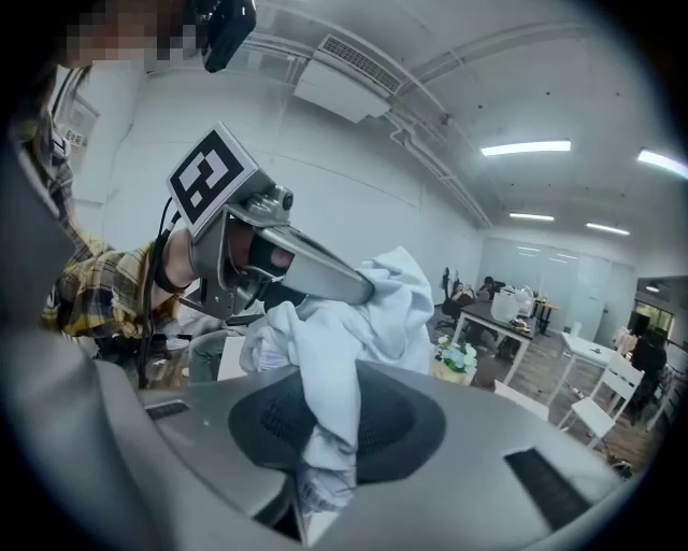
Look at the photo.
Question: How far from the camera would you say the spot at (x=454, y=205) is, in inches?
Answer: around 131.6 in

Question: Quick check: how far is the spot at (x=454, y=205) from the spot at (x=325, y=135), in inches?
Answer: around 134.4 in

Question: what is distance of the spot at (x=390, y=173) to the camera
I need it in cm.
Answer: around 219.4 cm

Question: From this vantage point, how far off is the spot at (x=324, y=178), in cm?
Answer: around 172.7 cm

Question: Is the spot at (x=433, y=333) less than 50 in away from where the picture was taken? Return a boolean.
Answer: false

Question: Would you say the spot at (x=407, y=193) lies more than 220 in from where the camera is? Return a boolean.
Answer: false

